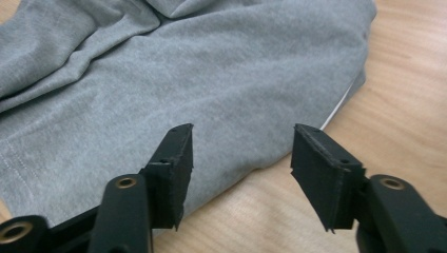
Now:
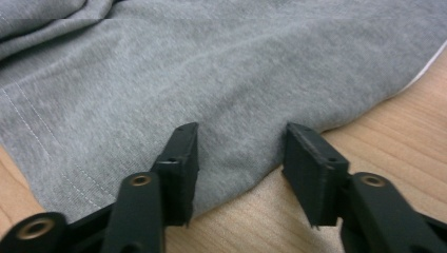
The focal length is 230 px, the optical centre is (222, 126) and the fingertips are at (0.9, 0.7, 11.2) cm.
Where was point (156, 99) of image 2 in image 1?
[122, 150]
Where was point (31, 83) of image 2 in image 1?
[18, 139]
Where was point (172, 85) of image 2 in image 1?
[136, 138]
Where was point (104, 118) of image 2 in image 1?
[80, 166]
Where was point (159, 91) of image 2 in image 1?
[125, 143]
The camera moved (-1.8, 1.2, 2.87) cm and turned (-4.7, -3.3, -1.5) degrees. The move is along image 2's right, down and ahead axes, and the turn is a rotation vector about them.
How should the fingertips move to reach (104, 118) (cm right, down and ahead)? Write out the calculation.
Same point in image 1: (80, 166)
Lens distortion: small
Corrected for the turn = (80, 166) rotated by (4.7, 3.3, 1.5) degrees = (98, 142)
Shift in y = 142 - 118 = 24 px
Pixels from centre = 142 - 126 = 16 px
Depth = (focal length · move down - pixels from centre · move ahead) / shift = (230 · 1.2 - 16 · 2.87) / 24 = (276 - 45.92) / 24 = 230.08 / 24 = 9.6 cm
Right of the camera = (x - centre x) · depth / focal length = (104 - 222) · 9.6 / 230 = -4.9 cm
Down from the camera = (y - centre y) · depth / focal length = (118 - 126) · 9.6 / 230 = -0.3 cm
From the fingertips = (right, down, depth) - fingertips = (-4.9, -0.3, 9.6) - (0.9, 0.7, 11.2) = (-5.8, -1.0, -1.6) cm
Between the fingers? no
